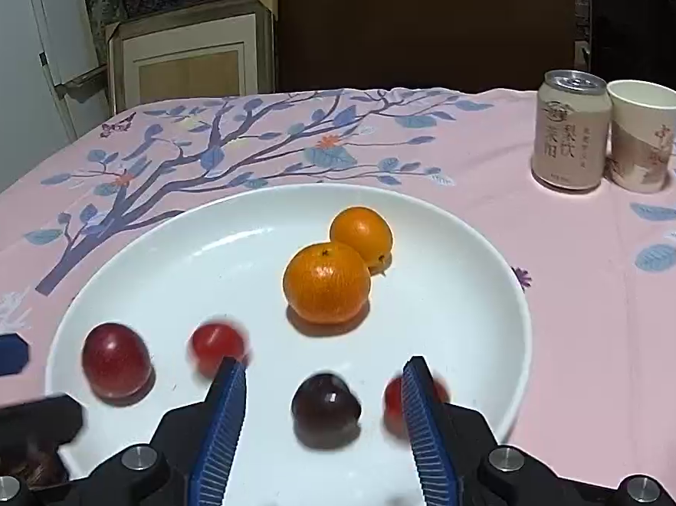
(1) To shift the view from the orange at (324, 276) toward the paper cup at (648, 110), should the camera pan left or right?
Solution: Right.
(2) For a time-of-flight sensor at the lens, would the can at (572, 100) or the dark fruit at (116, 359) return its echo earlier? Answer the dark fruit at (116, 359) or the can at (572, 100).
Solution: The dark fruit.
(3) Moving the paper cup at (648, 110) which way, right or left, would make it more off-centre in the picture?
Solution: Right.
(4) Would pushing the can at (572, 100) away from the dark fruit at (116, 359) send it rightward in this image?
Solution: Yes.
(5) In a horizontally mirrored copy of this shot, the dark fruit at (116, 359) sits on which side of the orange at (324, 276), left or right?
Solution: Right.
